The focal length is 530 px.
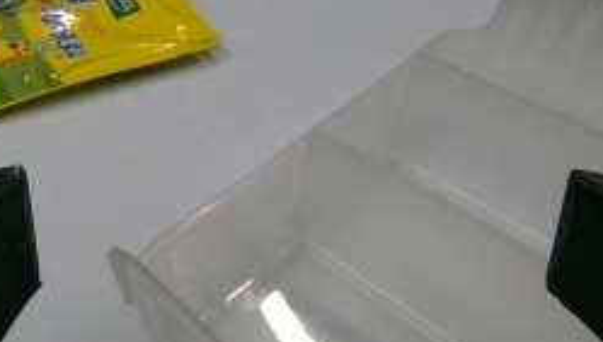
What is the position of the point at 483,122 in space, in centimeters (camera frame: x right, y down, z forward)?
(7.6, -2.1, 23.2)

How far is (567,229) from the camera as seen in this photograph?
9.3cm

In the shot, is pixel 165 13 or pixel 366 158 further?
pixel 165 13

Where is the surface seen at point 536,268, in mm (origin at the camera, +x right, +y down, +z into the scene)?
(67, 28, 160)

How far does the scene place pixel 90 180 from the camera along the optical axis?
251mm

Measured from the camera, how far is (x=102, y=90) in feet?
0.991

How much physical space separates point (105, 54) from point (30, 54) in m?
0.044

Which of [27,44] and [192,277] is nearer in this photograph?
[192,277]

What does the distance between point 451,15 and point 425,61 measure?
178 millimetres

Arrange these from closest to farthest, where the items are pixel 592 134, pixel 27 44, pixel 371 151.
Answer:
pixel 592 134 < pixel 371 151 < pixel 27 44

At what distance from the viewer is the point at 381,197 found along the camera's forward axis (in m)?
0.187

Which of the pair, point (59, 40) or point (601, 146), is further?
point (59, 40)

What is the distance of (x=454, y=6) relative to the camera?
1.328 feet

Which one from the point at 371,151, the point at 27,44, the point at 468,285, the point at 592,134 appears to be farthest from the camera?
the point at 27,44

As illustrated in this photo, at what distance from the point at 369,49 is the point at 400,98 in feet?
0.373

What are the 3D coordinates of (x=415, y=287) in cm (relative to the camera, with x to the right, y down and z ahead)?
(4.2, 4.3, 20.2)

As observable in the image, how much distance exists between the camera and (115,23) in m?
0.331

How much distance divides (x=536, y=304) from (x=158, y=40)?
0.254 meters

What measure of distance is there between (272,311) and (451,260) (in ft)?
0.234

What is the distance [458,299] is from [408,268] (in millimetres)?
20

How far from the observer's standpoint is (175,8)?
1.144 ft

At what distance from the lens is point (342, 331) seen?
205mm

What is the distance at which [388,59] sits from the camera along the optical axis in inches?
13.58
